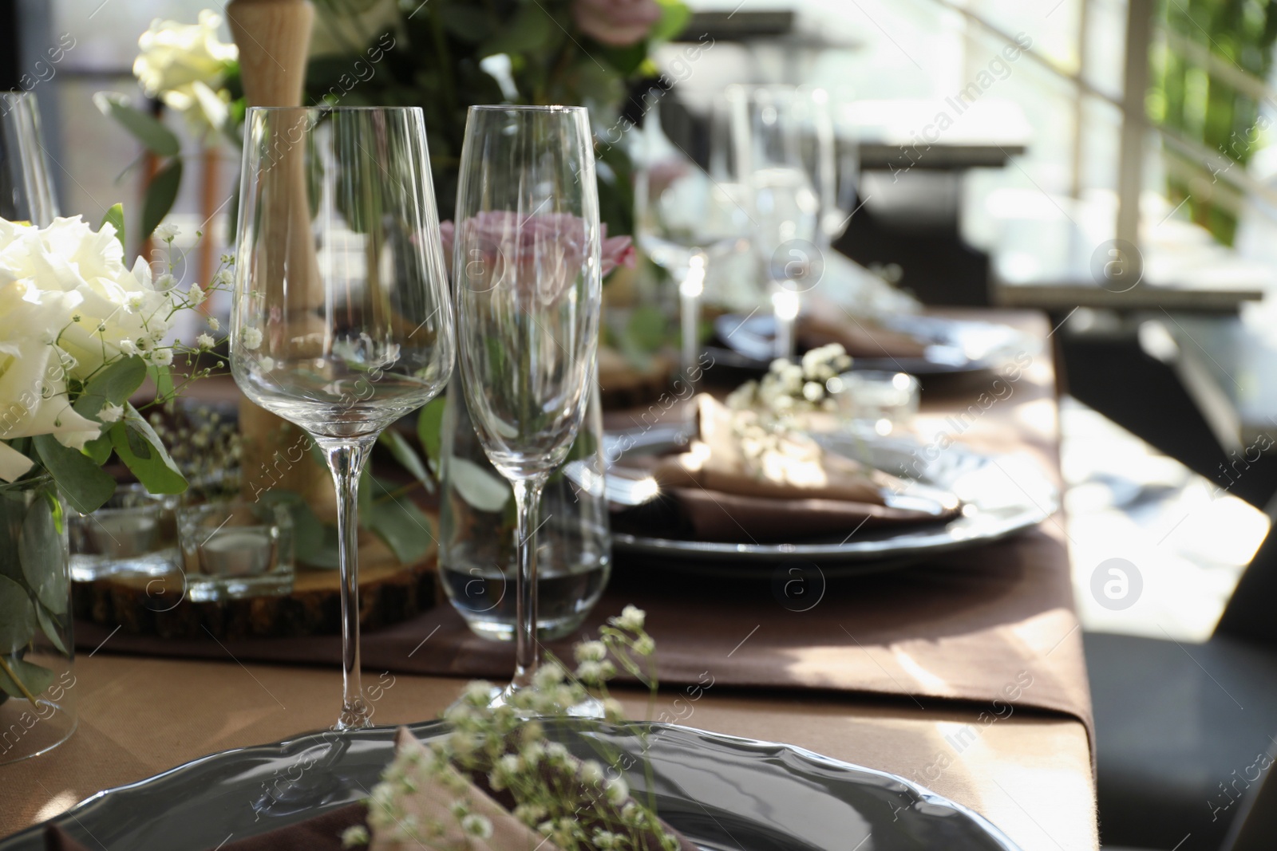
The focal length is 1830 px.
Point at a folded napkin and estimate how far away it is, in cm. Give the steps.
Pixel: (772, 484)
Edge pixels: (650, 466), (957, 510)
Span in the image = sqrt((957 - 650)^2 + (510 - 466)^2) = 310 px
Actual span: about 16.8 cm
Distance from the camera = focal length * actual span / span in the image = 1830 * 16.8 / 310 = 99.2 cm
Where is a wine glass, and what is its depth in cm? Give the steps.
Pixel: (342, 301)
Edge pixels: (332, 108), (357, 725)
Span in the image = sqrt((357 - 332)^2 + (725 - 108)^2) = 618 px
Actual span: about 25.1 cm
Distance from the camera = focal length * actual span / span in the image = 1830 * 25.1 / 618 = 74.3 cm
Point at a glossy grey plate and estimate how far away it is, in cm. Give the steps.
Pixel: (875, 548)
Edge pixels: (614, 532), (1055, 494)
Span in the image = sqrt((1055 - 614)^2 + (532 - 494)^2) = 443 px
Actual span: about 24.3 cm
Distance from the camera = focal length * actual span / span in the image = 1830 * 24.3 / 443 = 100.4 cm
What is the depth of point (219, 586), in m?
0.901
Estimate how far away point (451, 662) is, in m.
0.885
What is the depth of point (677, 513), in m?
0.993
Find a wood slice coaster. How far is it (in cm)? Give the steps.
Pixel: (261, 614)
Edge pixels: (77, 614), (434, 591)
Span in the image = sqrt((434 - 77)^2 + (614 - 591)^2) = 358 px
Actual span: about 17.8 cm
Distance from the camera = focal length * actual span / span in the image = 1830 * 17.8 / 358 = 91.0 cm
